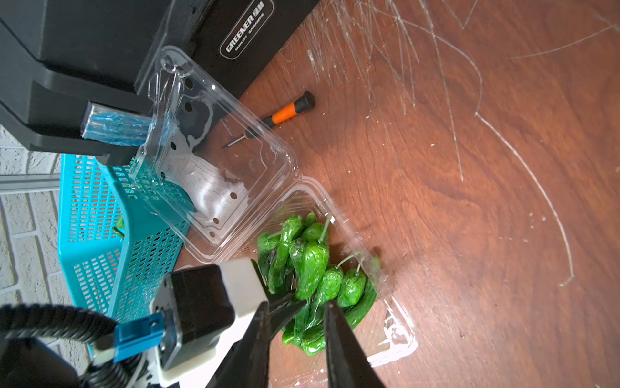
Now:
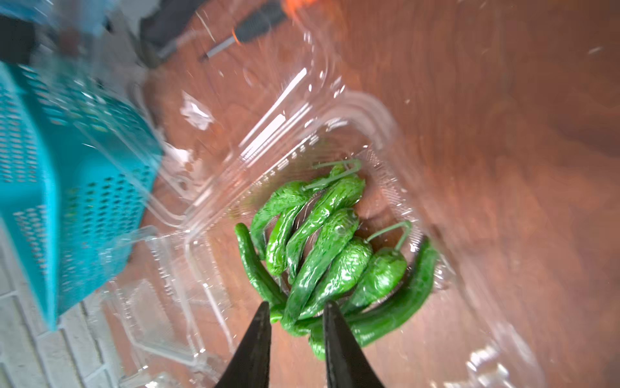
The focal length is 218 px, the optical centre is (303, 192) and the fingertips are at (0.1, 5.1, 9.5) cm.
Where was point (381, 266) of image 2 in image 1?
[350, 285]
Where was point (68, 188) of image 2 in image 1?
[134, 241]
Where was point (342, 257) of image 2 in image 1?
[324, 279]
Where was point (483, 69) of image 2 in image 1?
[384, 154]
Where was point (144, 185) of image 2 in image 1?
[181, 235]
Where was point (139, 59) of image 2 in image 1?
[184, 149]
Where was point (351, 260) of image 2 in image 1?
[331, 281]
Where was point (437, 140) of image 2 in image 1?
[369, 194]
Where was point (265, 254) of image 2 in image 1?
[268, 280]
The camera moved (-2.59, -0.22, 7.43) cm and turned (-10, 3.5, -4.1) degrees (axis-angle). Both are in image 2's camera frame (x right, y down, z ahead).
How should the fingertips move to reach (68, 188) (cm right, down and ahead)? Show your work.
Same point in image 1: (134, 241)
Lens distortion: small
With the camera's turn undone = (134, 241) rotated by (10, -3.5, 4.1) degrees = (113, 191)
Disparity in x = 113 - 68 = 45 px
Pixels from centre = 113 - 303 = -190 px
Depth = (focal length · move right - pixels from centre · move ahead) / disparity = (218 · (-2.59) - (-190) · 7.43) / 45 = (-564.62 - (-1411.7)) / 45 = 847.08 / 45 = 18.8 cm
Right of the camera = (x - centre x) · depth / focal length = (68 - 303) · 18.8 / 218 = -20.3 cm
Down from the camera = (y - centre y) · depth / focal length = (188 - 192) · 18.8 / 218 = -0.3 cm
From the fingertips = (right, down, depth) - fingertips = (-20.3, -0.3, 18.8) - (0.1, 5.1, 9.5) = (-20.4, -5.4, 9.3) cm
Between the fingers? no
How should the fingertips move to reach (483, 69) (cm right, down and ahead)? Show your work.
Same point in image 1: (384, 154)
Lens distortion: small
With the camera's turn undone = (384, 154) rotated by (10, -3.5, 4.1) degrees = (376, 120)
Disparity in x = 376 - 483 = -107 px
Pixels from centre = 376 - 303 = 73 px
Depth = (focal length · move right - pixels from centre · move ahead) / disparity = (218 · (-2.59) - 73 · 7.43) / (-107) = (-564.62 - 542.39) / (-107) = -1107.01 / (-107) = 10.3 cm
Right of the camera ≈ 8.6 cm
Down from the camera ≈ -5.4 cm
From the fingertips = (right, down, depth) - fingertips = (8.6, -5.4, 10.3) - (0.1, 5.1, 9.5) = (8.5, -10.5, 0.8) cm
Between the fingers? no
